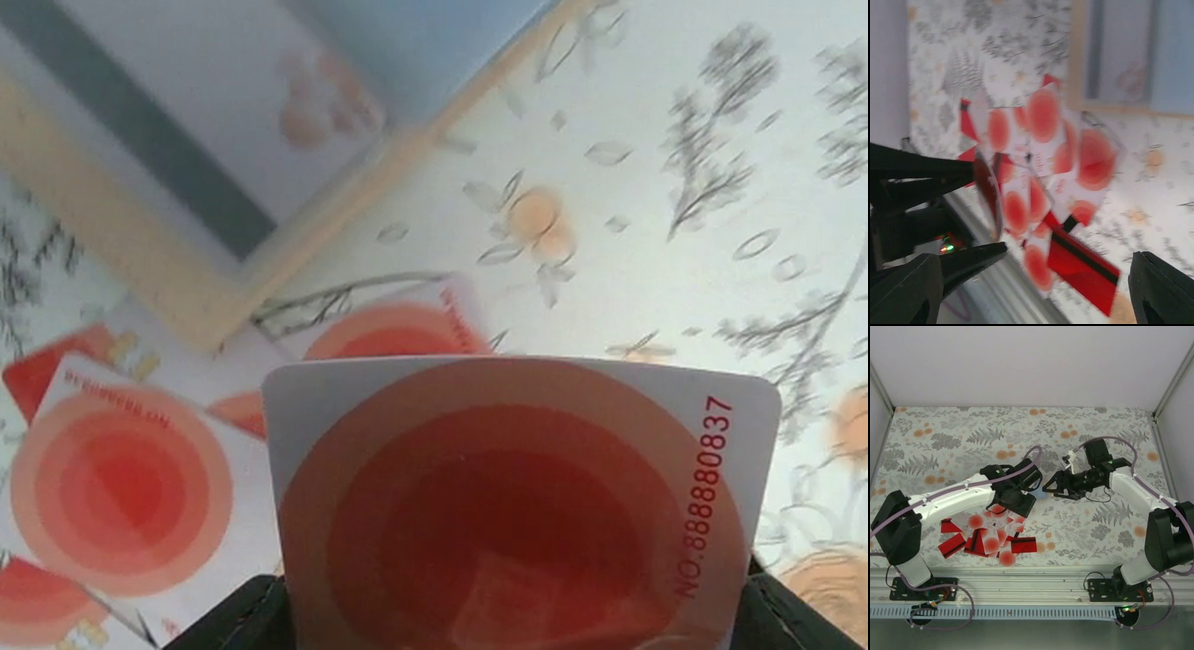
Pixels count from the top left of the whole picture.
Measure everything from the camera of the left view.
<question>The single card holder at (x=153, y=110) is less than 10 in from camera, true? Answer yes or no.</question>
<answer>Yes.</answer>
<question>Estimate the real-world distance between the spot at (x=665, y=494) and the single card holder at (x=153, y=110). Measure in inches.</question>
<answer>5.9 in.</answer>
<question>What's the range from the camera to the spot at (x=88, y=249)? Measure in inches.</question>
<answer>7.4 in.</answer>
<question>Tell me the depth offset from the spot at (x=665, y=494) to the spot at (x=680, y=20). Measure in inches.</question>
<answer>4.1 in.</answer>
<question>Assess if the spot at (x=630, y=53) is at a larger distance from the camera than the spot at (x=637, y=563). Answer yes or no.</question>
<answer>Yes.</answer>
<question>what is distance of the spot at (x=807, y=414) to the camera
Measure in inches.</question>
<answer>7.8 in.</answer>
